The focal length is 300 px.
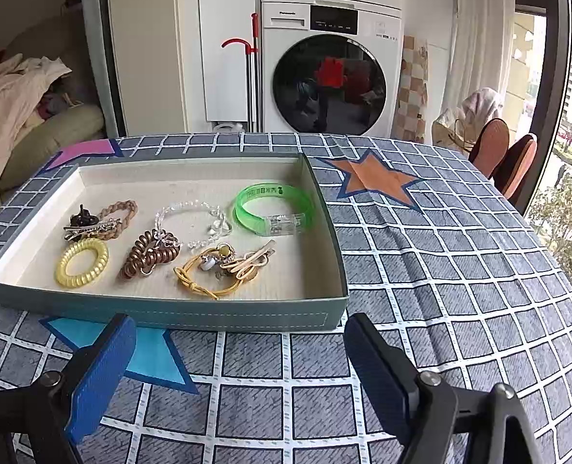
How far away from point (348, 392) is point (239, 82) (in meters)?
1.296

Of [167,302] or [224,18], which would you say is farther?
[224,18]

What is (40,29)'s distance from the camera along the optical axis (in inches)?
31.44

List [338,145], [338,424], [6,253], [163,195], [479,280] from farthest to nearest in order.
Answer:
[338,145]
[163,195]
[479,280]
[6,253]
[338,424]

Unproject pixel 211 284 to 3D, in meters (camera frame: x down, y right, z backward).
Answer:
(0.039, -0.055, -0.216)

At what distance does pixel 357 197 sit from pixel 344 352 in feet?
0.644

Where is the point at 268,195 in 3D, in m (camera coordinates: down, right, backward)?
(-0.039, -0.019, -0.316)

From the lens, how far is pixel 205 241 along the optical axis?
0.251m

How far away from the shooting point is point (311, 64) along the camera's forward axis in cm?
109.1

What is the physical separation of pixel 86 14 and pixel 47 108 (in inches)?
15.69

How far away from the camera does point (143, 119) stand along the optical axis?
0.977 metres

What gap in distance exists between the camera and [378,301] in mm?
219

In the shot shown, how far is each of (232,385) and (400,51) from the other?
134.9cm

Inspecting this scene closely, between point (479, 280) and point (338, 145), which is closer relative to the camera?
point (479, 280)

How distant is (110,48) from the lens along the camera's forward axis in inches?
31.32

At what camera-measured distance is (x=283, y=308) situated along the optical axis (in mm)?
173

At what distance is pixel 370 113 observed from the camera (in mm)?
1217

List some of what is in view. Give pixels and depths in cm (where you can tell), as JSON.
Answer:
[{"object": "tray", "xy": [160, 317], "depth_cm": 17.3}, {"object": "green bangle", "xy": [274, 208]}, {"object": "brown coil ring", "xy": [150, 254]}, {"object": "yellow coil ring", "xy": [82, 262]}, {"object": "clear bead bracelet", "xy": [193, 217]}]
